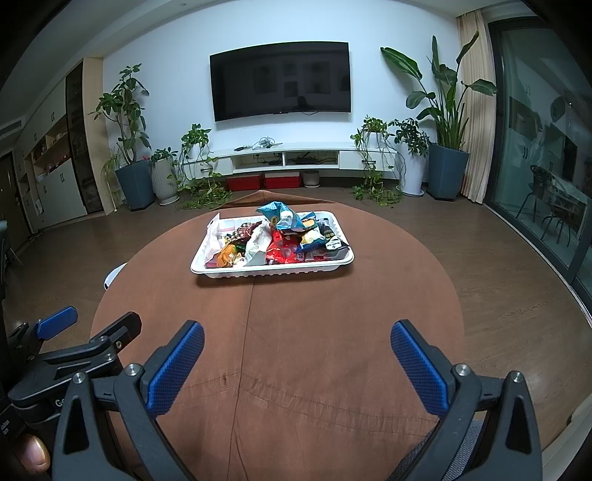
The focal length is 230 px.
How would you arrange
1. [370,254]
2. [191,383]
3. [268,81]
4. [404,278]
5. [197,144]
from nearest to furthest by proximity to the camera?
1. [191,383]
2. [404,278]
3. [370,254]
4. [268,81]
5. [197,144]

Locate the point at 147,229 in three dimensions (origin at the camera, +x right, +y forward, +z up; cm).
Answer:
(-141.0, 181.8, 25.7)

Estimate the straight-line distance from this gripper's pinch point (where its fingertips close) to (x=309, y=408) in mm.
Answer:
154

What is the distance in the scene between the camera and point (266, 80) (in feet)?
5.95

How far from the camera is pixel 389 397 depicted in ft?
0.69

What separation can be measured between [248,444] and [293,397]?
0.252 ft

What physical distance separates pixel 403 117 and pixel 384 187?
35.54 inches

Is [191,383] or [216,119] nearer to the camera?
[191,383]

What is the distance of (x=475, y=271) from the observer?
3.646 ft

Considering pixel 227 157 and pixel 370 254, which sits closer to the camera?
pixel 370 254

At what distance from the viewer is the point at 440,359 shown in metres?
0.07

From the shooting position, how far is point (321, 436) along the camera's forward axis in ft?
0.59

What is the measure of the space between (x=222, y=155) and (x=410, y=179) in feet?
6.39

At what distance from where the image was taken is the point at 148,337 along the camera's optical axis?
0.940 ft

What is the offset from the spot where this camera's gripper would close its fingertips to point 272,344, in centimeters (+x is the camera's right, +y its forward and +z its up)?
(-3.1, 16.0, -8.1)

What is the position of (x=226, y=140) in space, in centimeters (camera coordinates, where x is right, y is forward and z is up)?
(-76.2, 220.1, 128.6)

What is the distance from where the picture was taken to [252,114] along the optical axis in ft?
6.66

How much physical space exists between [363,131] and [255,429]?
7.516 ft

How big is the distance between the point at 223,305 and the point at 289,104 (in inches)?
90.86

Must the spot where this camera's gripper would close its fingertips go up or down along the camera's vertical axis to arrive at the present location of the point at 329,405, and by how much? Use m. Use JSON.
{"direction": "down", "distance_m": 0.129}

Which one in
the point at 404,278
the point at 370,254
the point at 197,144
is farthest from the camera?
the point at 197,144

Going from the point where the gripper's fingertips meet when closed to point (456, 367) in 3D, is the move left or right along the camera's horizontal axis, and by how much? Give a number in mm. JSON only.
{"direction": "right", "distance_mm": 59}

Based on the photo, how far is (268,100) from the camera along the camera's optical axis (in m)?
1.94

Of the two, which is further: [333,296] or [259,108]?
[259,108]

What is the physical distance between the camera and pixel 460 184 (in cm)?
195.7

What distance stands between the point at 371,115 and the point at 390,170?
0.66 meters

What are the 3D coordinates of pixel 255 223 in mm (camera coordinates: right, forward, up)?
(-94, 522, 77)
